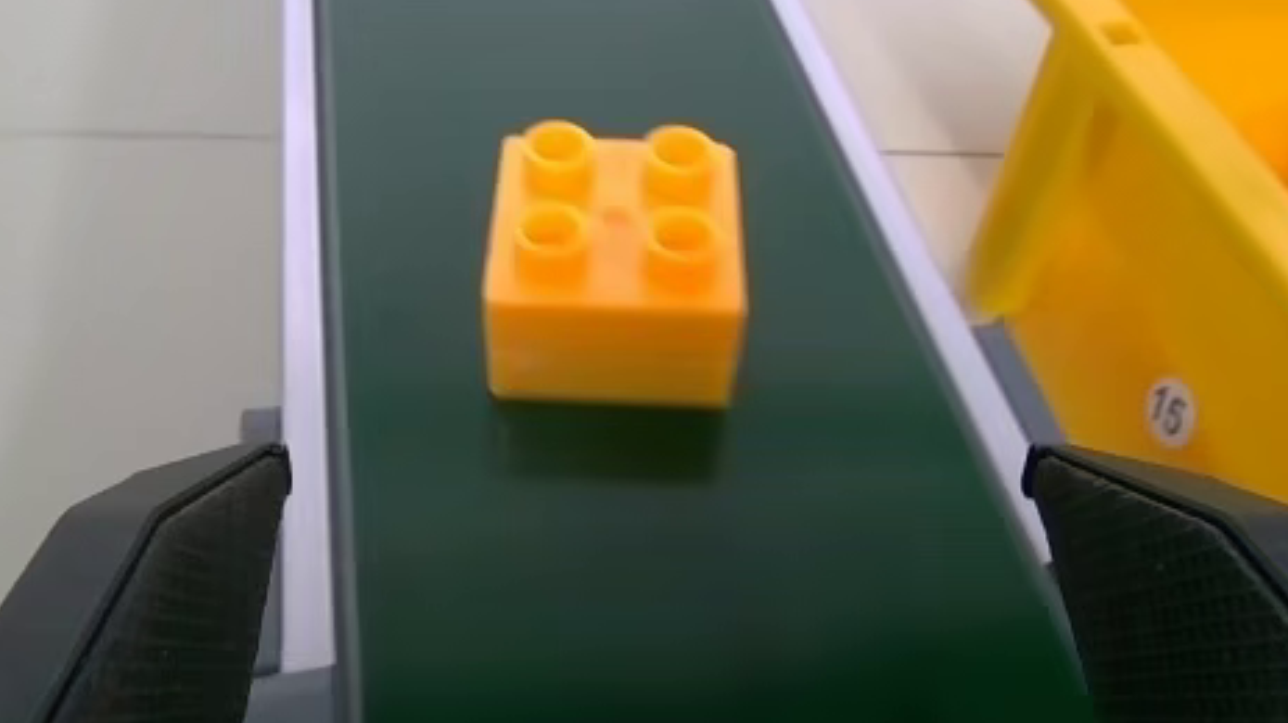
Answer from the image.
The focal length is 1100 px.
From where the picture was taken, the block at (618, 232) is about 13.3 centimeters away.
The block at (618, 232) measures 3.0 centimeters across.
